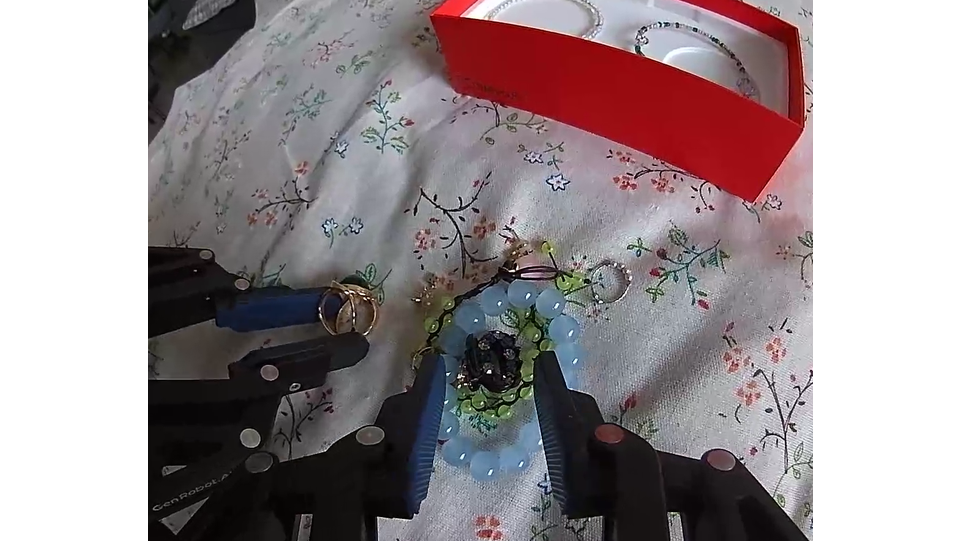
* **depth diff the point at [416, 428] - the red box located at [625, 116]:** -77 mm
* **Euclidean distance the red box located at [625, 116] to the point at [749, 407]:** 137 mm
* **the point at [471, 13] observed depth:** 176 mm
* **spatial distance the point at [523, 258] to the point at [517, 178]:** 39 mm
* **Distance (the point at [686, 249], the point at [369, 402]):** 148 mm
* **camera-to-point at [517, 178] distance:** 168 mm
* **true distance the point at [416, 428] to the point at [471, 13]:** 204 mm
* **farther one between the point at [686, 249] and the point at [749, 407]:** the point at [686, 249]
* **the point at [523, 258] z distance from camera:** 156 mm
